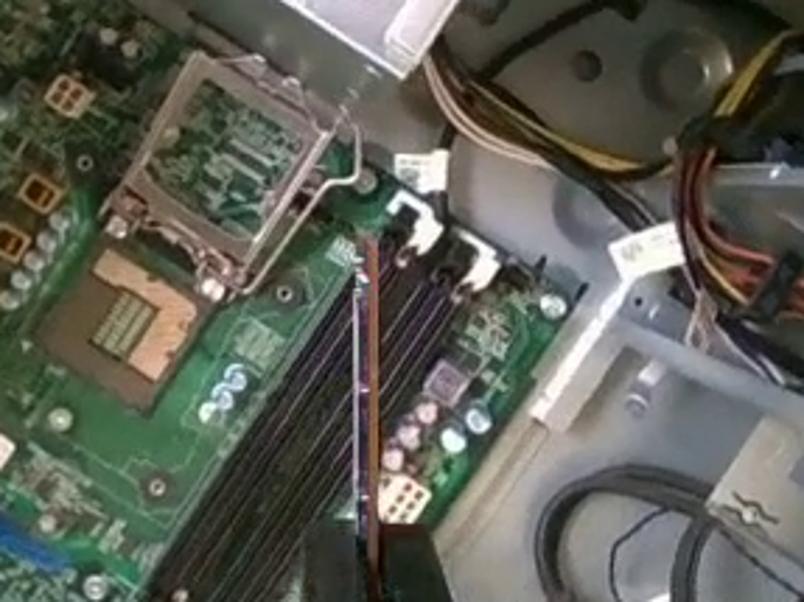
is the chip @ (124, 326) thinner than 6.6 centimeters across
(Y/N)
Y
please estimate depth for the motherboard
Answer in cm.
35.4 centimeters
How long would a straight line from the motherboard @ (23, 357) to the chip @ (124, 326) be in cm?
3.4 centimeters
